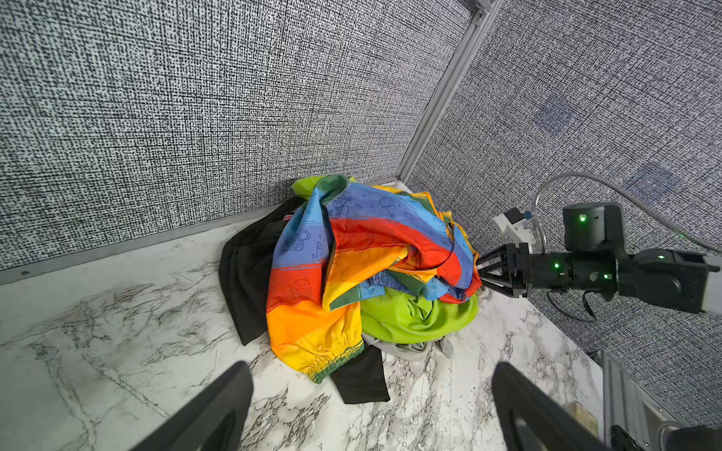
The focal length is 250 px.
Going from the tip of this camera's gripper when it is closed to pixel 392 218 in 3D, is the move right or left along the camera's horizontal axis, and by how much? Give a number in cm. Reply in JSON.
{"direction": "right", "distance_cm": 3.2}

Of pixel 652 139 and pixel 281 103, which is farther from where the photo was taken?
pixel 652 139

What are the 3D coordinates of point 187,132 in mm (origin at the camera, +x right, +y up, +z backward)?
(-264, 132, -364)

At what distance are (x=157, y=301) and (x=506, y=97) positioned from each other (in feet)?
2.643

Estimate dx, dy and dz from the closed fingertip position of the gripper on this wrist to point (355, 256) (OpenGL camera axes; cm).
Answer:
(-1.9, 1.7, -25.8)

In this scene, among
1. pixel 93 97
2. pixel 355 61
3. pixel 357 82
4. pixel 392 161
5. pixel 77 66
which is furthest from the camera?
pixel 392 161

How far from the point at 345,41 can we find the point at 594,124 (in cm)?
55.5

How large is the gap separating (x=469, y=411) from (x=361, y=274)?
27.1cm

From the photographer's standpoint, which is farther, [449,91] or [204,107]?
[449,91]

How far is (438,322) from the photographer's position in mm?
399

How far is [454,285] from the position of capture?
0.396m

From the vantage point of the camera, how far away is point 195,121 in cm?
36.2

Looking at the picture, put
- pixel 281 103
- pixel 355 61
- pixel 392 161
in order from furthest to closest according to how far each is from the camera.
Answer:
1. pixel 392 161
2. pixel 355 61
3. pixel 281 103

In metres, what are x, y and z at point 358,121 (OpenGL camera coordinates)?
(-0.027, 0.238, -0.593)

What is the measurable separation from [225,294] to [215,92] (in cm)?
26.9

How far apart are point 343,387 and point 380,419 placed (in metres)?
0.063

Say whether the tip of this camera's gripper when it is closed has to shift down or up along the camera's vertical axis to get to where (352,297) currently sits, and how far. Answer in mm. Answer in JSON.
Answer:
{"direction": "down", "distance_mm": 37}

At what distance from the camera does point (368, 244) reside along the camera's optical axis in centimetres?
35.8

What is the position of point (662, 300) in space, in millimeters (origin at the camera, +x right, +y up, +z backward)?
(366, -82, -314)

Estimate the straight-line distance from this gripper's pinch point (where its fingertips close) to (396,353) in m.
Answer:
0.325

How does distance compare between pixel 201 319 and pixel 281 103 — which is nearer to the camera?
pixel 201 319

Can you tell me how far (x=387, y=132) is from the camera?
0.697 metres

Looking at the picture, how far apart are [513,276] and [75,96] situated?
0.608m

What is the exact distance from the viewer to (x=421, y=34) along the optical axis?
54.9 cm

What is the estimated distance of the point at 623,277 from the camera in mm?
344

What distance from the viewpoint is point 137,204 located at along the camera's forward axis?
0.372 m

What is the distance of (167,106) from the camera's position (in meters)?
0.329
